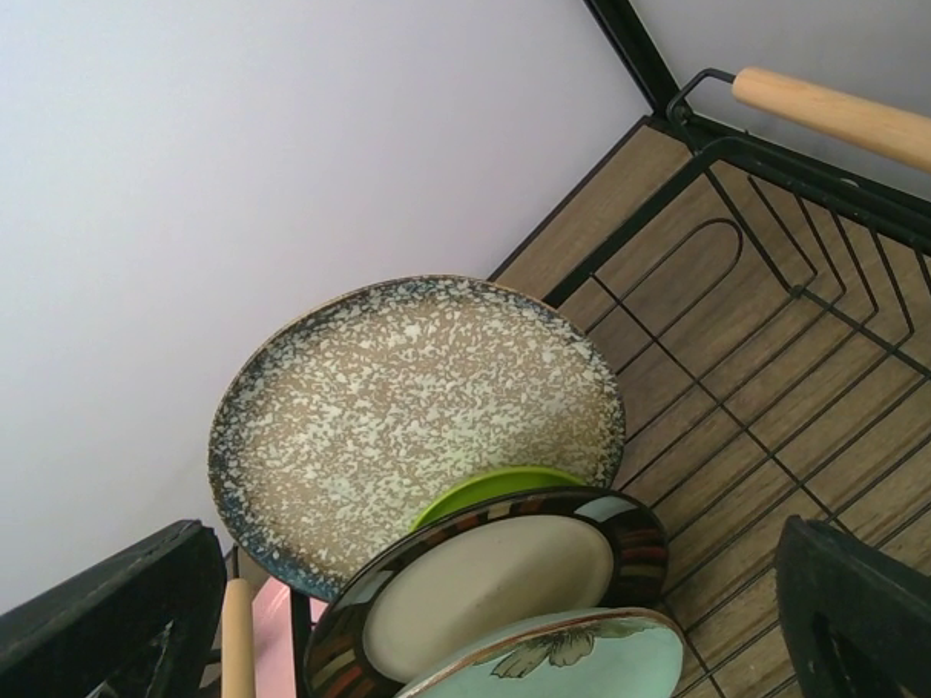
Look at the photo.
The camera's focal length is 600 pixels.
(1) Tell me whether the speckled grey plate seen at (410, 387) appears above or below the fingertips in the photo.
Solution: above
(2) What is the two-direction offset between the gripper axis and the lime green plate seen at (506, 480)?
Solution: 8 millimeters right, 176 millimeters down
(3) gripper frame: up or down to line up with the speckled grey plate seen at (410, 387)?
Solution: down
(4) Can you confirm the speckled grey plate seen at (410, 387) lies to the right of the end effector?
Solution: no
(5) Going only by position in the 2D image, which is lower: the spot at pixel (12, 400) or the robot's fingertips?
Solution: the robot's fingertips
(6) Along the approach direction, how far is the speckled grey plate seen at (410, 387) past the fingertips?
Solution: 262 millimeters
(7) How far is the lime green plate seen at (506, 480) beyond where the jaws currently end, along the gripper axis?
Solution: 244 millimeters
